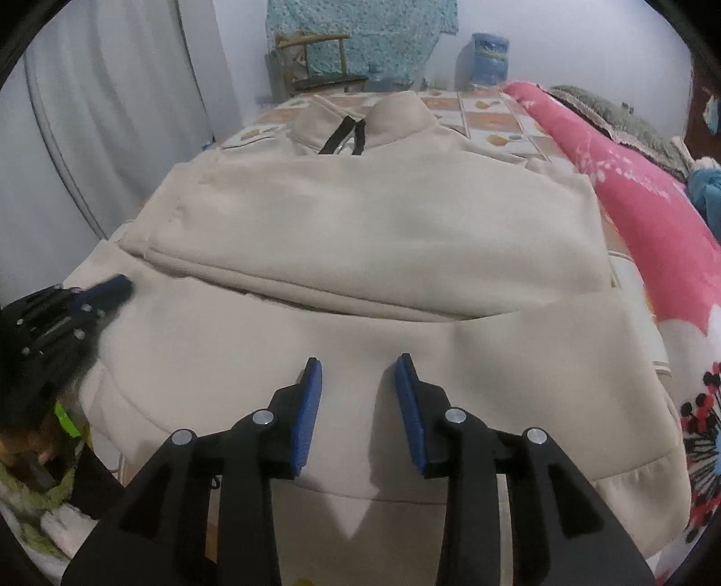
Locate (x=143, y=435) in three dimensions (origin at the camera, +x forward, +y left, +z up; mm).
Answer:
(98, 109, -70)

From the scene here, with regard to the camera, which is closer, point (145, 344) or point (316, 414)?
point (316, 414)

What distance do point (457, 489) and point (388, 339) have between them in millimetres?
79

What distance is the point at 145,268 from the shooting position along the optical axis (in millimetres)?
181

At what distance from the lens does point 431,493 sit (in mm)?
81

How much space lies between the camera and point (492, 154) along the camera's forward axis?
0.758 ft

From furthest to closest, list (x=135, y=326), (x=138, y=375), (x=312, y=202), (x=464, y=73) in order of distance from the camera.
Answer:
(x=464, y=73), (x=312, y=202), (x=135, y=326), (x=138, y=375)

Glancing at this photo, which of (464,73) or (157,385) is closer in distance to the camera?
(157,385)

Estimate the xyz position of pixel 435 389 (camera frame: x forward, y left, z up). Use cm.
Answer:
(8.9, -2.7, -3.1)

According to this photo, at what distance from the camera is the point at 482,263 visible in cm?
13.5

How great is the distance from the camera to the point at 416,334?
4.84 inches

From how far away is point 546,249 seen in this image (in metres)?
0.133

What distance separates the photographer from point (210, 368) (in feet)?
0.404

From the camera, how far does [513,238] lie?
142 mm

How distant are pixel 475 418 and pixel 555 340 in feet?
0.216

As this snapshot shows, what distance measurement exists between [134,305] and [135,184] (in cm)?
145.8

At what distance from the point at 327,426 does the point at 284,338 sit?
0.049 metres

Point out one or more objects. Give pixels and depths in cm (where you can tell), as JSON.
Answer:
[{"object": "blue container", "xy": [489, 54]}, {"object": "large cream sweatshirt", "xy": [374, 226], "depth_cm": 17.1}, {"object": "wooden chair", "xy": [316, 50]}, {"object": "pink floral blanket", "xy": [631, 194]}, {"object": "tile-patterned sheet", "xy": [487, 117], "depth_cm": 37.1}]
